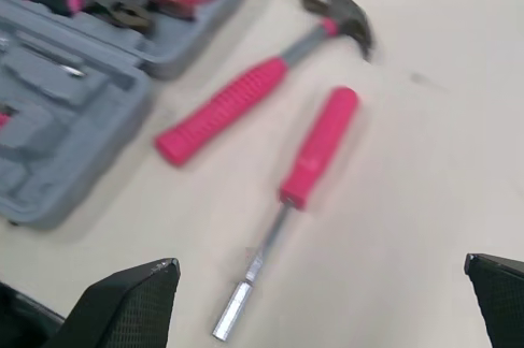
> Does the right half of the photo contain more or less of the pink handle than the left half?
less
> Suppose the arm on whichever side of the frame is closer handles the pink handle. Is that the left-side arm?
yes
